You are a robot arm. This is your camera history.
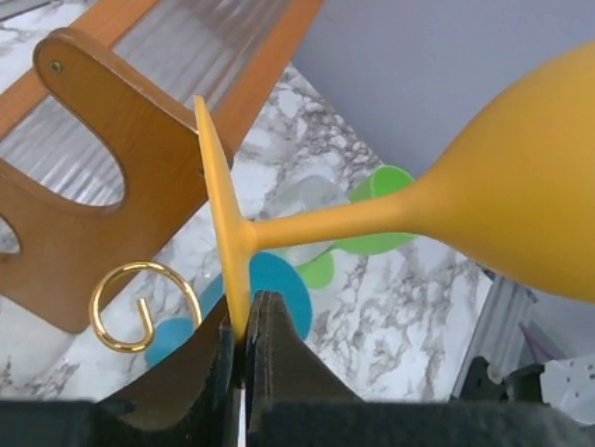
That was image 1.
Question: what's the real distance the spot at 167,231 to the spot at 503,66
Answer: roughly 60.8 cm

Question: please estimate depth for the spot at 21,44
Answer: roughly 59.1 cm

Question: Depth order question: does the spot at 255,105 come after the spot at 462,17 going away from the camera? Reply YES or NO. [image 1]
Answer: NO

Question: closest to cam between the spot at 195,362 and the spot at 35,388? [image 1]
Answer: the spot at 195,362

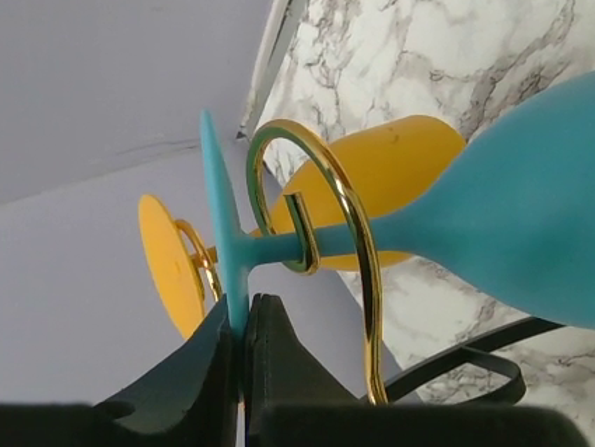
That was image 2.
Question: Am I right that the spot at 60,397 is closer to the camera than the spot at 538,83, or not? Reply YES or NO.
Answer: NO

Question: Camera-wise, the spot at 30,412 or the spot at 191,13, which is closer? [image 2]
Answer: the spot at 30,412

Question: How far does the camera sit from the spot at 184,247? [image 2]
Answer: roughly 23.3 cm

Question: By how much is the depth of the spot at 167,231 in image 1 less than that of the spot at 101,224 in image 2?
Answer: 26.7 cm

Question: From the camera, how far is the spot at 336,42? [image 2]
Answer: roughly 49.8 cm

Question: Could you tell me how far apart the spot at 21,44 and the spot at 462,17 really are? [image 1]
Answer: roughly 55.6 cm

